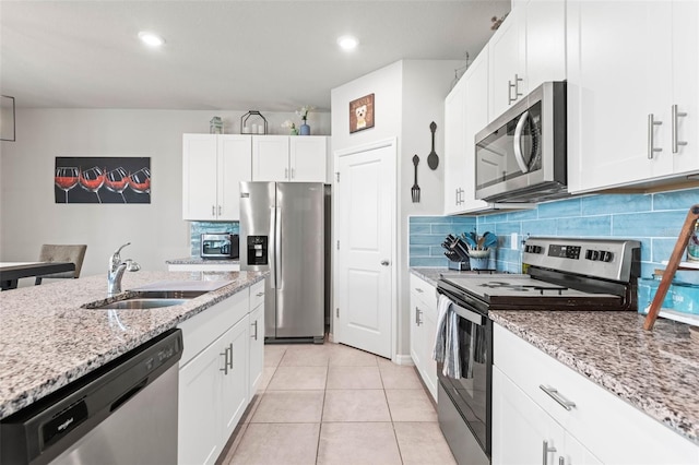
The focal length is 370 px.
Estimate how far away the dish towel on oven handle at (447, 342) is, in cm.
171.5
